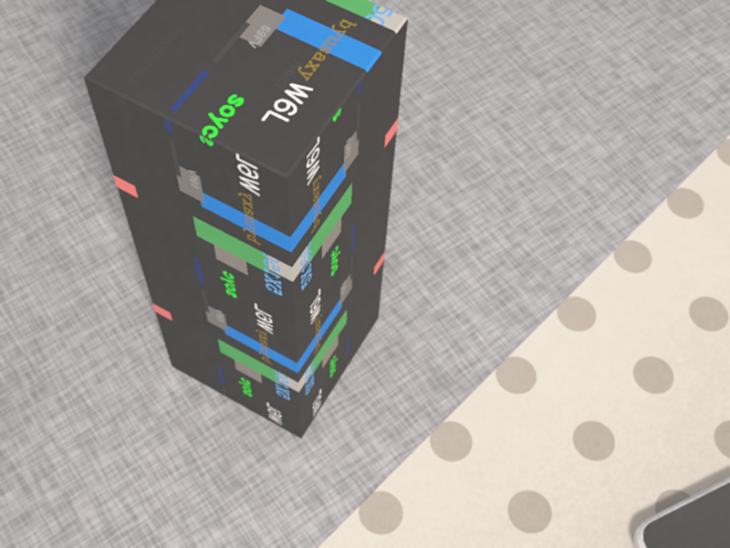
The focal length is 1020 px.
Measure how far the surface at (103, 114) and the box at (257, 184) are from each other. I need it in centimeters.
5.6 cm
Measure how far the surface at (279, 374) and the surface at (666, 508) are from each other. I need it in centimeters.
18.3 cm
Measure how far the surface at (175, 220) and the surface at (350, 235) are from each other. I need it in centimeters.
6.6 cm
